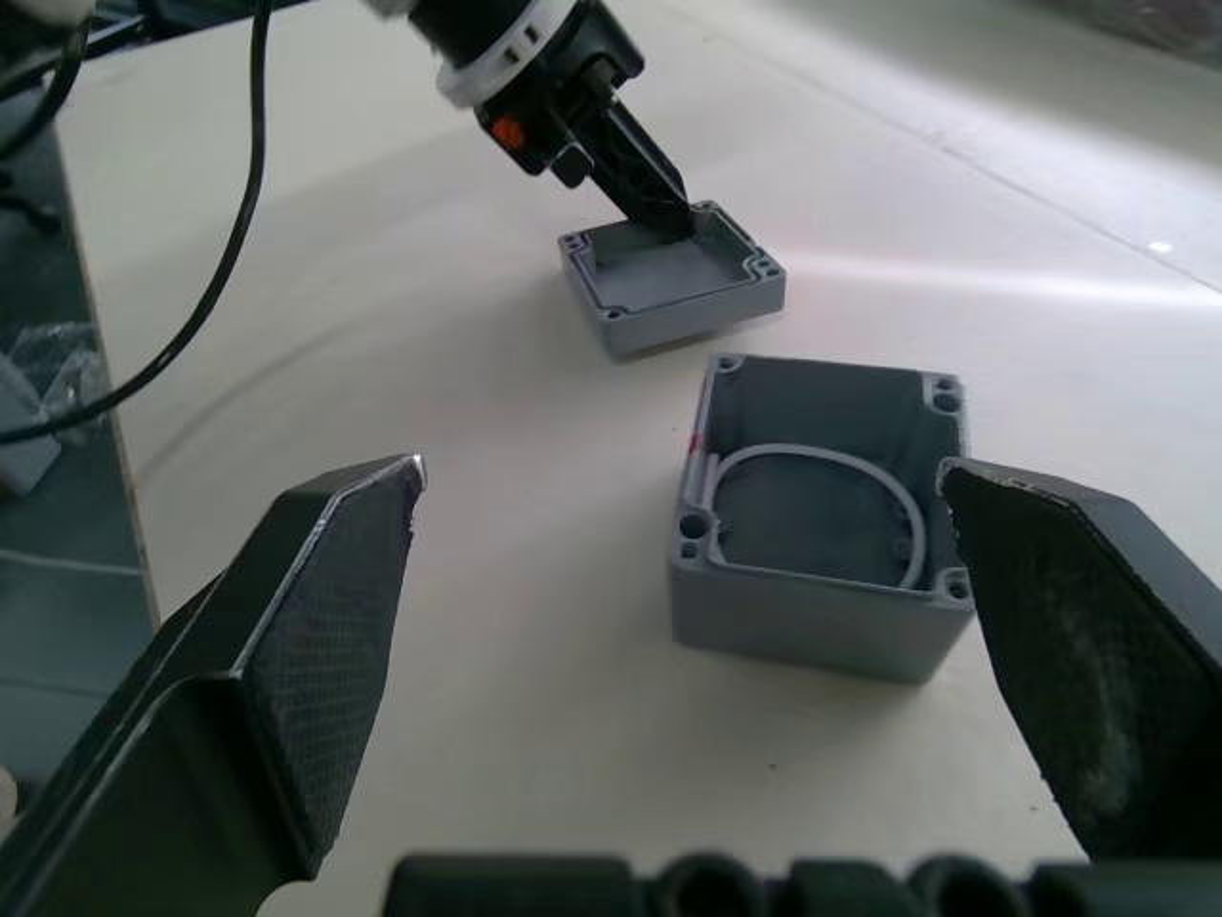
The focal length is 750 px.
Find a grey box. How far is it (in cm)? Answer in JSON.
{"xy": [795, 597], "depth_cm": 17.4}
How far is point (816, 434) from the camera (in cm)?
22.9
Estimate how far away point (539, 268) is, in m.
0.331
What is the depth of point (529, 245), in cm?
34.2
